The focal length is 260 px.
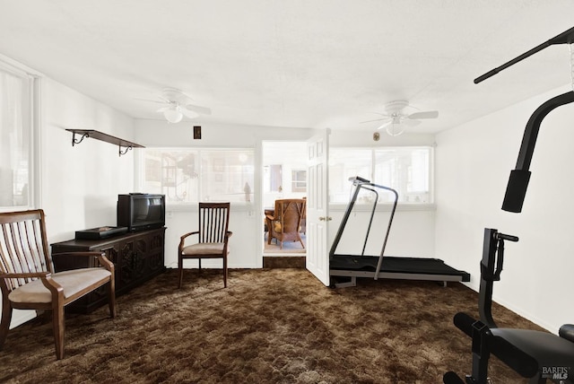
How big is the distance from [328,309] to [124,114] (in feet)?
13.2

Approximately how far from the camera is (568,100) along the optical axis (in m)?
1.39

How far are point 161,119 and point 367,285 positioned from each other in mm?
4050

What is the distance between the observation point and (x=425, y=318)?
107 inches

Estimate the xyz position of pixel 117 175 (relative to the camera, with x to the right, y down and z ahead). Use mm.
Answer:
(-2505, -246, 3926)

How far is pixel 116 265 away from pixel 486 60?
415 cm

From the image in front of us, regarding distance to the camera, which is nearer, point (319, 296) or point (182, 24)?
point (182, 24)

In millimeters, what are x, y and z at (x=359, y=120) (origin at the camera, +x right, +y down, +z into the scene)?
(1076, -1063, 3949)

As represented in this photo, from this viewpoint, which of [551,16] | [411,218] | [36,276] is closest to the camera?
[551,16]

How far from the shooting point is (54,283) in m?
1.98

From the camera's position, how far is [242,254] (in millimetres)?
4426

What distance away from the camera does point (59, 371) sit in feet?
6.14

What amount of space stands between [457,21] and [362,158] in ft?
10.2

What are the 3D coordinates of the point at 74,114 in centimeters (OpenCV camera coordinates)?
(-249, -91, 312)

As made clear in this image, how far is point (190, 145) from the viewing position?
4414 mm

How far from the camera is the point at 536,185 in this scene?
8.82 ft

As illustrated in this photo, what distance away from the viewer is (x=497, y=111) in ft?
10.5

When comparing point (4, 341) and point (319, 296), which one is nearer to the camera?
point (4, 341)

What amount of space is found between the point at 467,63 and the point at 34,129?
4021 millimetres

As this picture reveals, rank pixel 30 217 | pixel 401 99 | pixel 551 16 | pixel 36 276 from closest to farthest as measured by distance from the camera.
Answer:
pixel 551 16 < pixel 36 276 < pixel 30 217 < pixel 401 99

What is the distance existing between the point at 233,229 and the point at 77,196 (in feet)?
6.99

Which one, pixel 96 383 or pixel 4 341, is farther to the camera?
pixel 4 341

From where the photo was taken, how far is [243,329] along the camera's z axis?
2.46 metres
